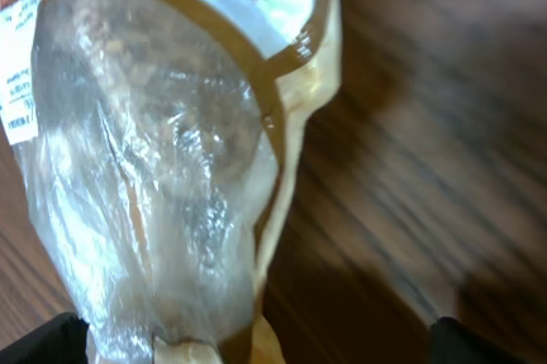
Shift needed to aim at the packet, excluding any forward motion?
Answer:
Jog 0.021 m left and 0.059 m up.
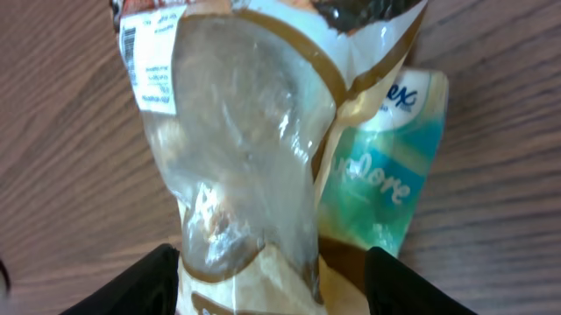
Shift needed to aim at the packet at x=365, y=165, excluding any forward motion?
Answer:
Jog 0.030 m right and 0.027 m up.
